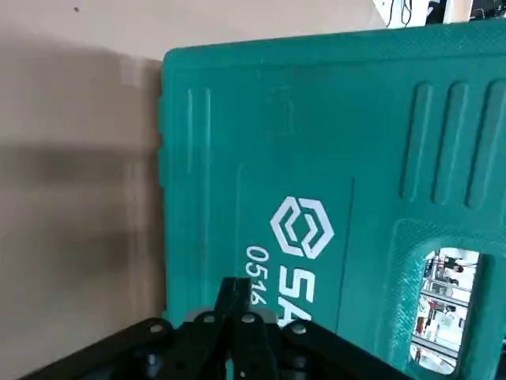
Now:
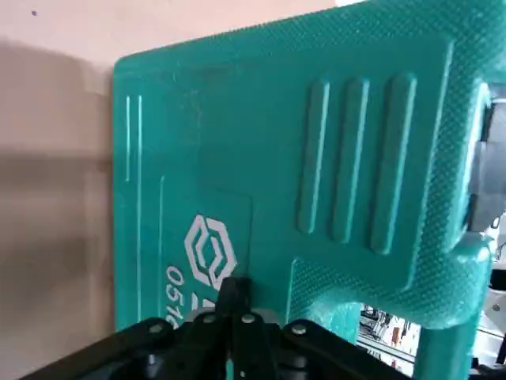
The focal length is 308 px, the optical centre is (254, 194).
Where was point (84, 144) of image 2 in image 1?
[123, 137]
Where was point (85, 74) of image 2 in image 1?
[123, 68]
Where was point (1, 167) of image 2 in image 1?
[51, 161]
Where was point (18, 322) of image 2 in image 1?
[70, 306]
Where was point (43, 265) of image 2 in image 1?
[89, 254]
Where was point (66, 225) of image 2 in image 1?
[108, 215]
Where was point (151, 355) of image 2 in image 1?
on the gripper
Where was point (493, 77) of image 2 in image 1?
out of view
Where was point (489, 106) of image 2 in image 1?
out of view
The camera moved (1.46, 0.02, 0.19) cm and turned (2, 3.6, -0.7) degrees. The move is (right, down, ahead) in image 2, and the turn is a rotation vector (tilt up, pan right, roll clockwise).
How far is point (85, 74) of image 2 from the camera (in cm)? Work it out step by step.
Match in image 1: (123, 68)
Lens distortion: small
Without the rotation = (123, 68) rotated by (-2, -3.6, 0.7) degrees = (103, 75)
Disparity in x = 103 − 85 = 18 px
Pixels from centre = 103 − 254 = -151 px
Depth = (focal length × move right − pixels from centre × move ahead) / disparity = (308 × 1.46 − (-151) × 0.19) / 18 = (449.68 − (-28.69)) / 18 = 478.37 / 18 = 26.6 cm
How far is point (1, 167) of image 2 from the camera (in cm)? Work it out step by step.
Match in image 1: (51, 161)
Lens distortion: small
Without the rotation = (51, 161) rotated by (-2, -3.6, 0.7) degrees = (23, 168)
Disparity in x = 23 − 1 = 22 px
Pixels from centre = 23 − 254 = -231 px
Depth = (focal length × move right − pixels from centre × move ahead) / disparity = (308 × 1.46 − (-231) × 0.19) / 22 = (449.68 − (-43.89)) / 22 = 493.57 / 22 = 22.4 cm
